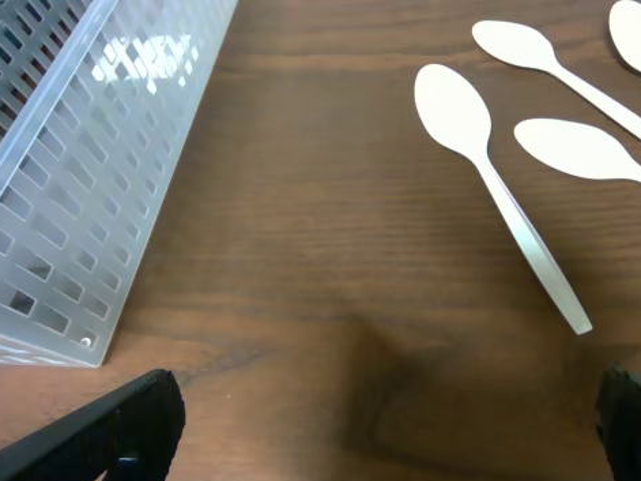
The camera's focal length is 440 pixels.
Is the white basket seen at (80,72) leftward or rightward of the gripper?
left
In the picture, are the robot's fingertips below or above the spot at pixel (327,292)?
below
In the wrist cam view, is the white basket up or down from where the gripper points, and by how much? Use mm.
60 mm up
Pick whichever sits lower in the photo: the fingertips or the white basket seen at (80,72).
the fingertips
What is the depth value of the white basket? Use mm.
177 mm
